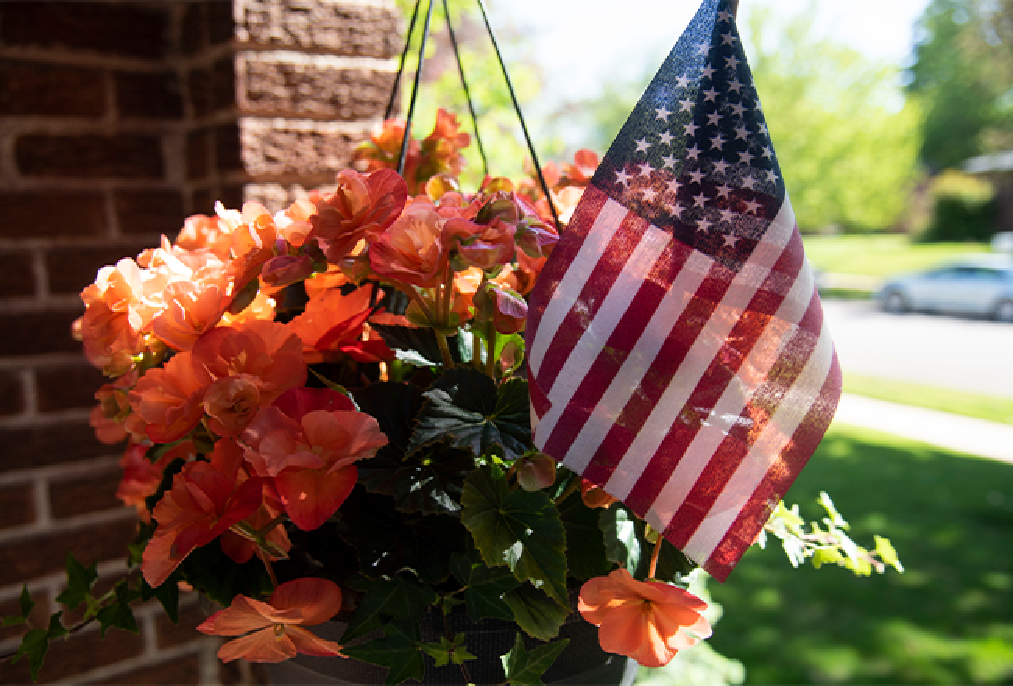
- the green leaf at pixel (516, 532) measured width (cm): 5
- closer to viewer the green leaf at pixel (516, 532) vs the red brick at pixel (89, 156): green leaf
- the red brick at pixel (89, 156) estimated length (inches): 7
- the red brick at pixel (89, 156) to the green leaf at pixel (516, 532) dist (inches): 30
